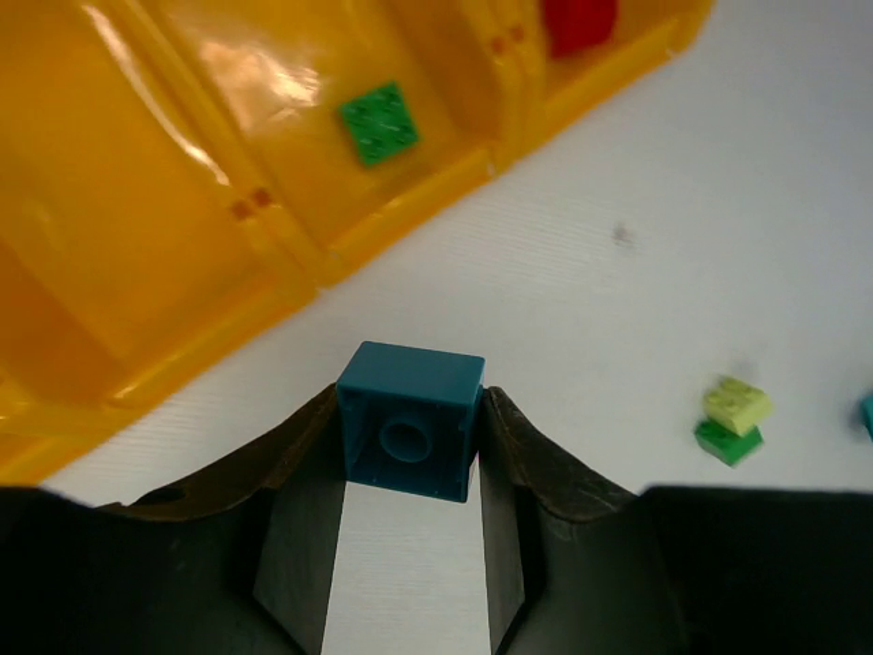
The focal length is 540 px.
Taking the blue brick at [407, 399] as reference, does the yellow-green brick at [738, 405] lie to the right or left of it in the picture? right
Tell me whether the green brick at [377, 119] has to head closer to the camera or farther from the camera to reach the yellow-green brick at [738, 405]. farther
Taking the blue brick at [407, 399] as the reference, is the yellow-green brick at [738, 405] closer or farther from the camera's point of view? farther
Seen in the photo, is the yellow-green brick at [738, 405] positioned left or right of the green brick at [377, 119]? right
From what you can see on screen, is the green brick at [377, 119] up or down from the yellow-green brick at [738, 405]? up
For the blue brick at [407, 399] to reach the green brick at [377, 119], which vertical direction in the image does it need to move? up
